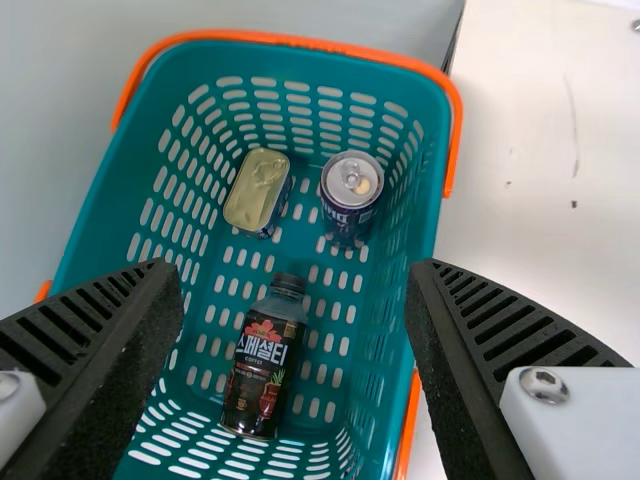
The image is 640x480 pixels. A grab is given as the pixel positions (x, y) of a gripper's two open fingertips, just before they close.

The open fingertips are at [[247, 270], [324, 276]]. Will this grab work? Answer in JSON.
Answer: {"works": false, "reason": "off_balance"}

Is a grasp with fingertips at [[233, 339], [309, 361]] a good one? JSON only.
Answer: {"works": true}

